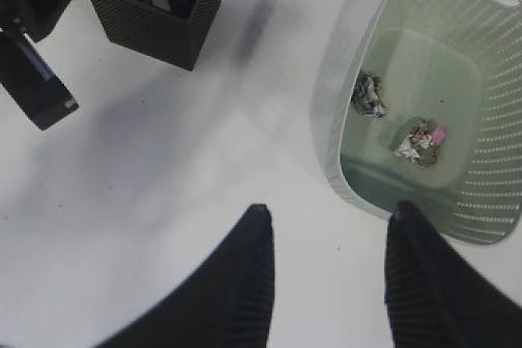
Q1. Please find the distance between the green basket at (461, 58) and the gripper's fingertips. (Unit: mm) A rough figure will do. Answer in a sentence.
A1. It measures 402 millimeters.

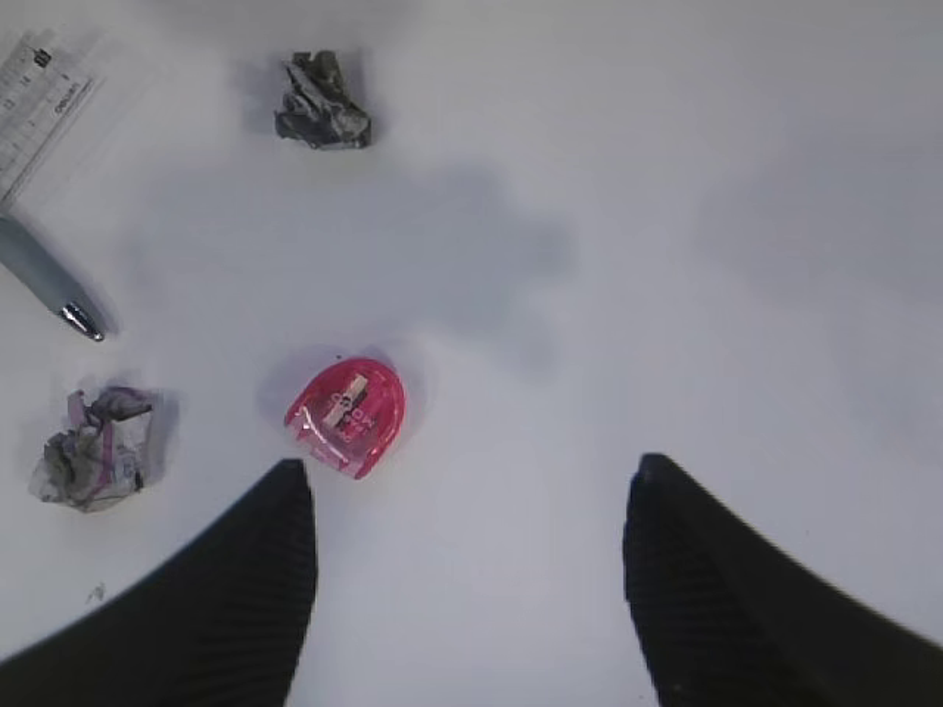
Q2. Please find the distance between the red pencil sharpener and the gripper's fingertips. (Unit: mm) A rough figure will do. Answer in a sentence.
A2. It measures 145 millimeters.

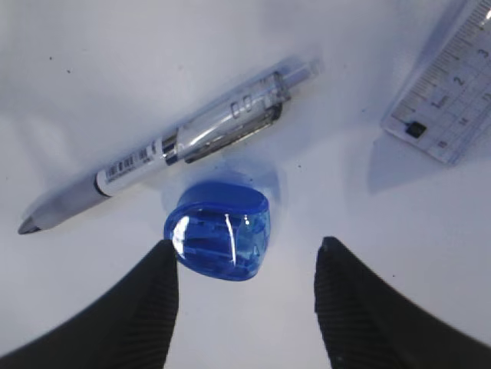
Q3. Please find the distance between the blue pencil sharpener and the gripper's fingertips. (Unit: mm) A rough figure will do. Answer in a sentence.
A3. It measures 24 millimeters.

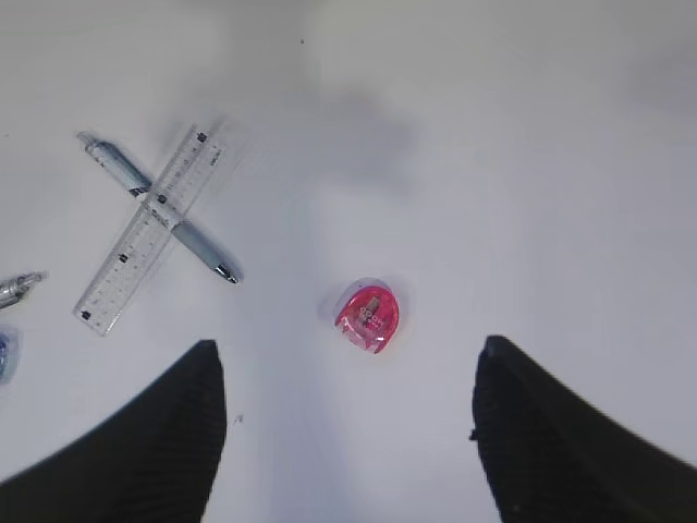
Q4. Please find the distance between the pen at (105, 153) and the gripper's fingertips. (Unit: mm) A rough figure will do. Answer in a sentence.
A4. It measures 311 millimeters.

